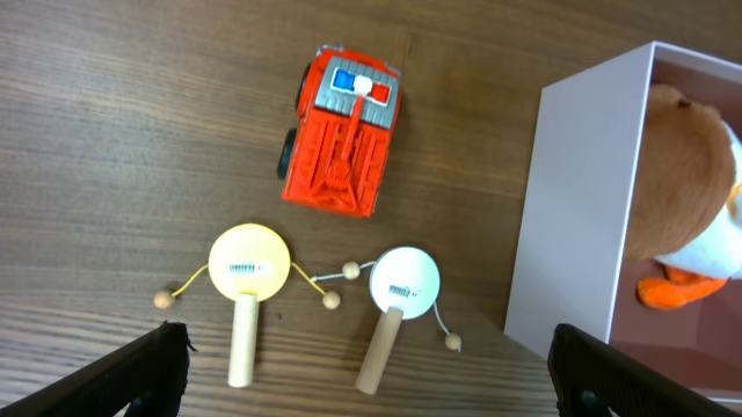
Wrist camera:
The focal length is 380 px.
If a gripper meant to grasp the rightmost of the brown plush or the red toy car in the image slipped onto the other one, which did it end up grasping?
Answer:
the red toy car
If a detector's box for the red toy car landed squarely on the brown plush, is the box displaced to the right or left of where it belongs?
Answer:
right
